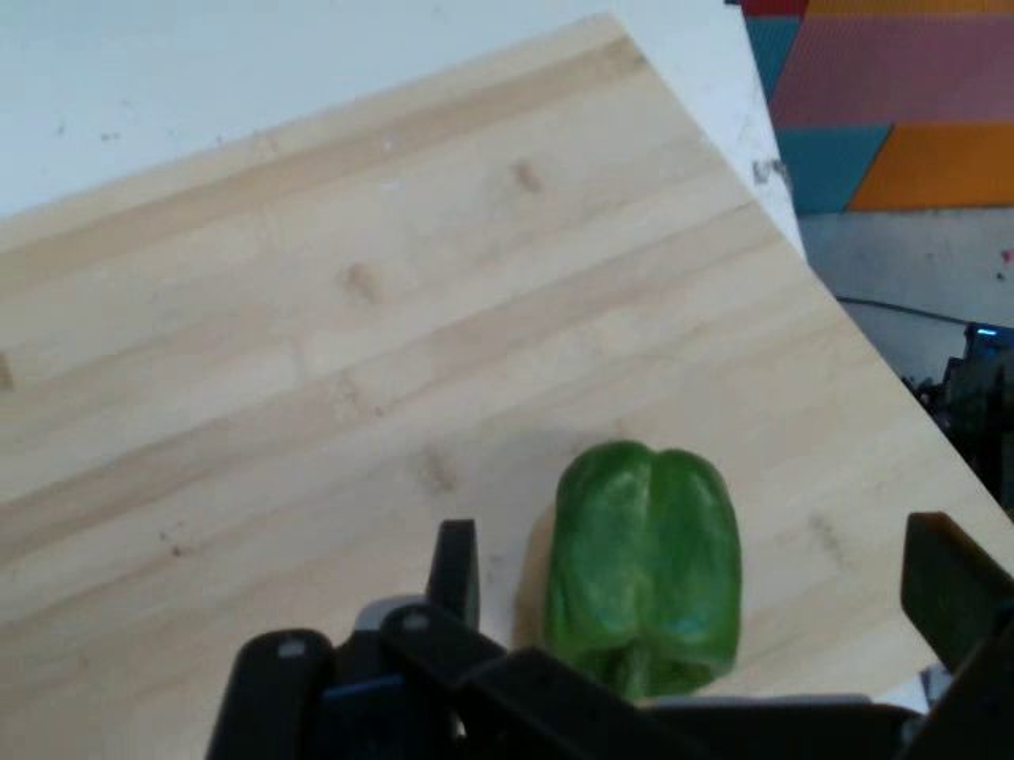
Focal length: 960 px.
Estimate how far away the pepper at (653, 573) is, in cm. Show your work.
Physical size ≈ 6.3 cm
Opposite edges: (548, 563), (742, 582)
Size in the image = √((742 − 548)² + (582 − 563)²) = 195 px
Distance = focal length × physical size ÷ size in the image = 960 × 6.3 ÷ 195 = 31.0 cm
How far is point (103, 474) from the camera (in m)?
0.383
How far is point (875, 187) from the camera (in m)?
1.125
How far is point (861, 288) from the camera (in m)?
1.148
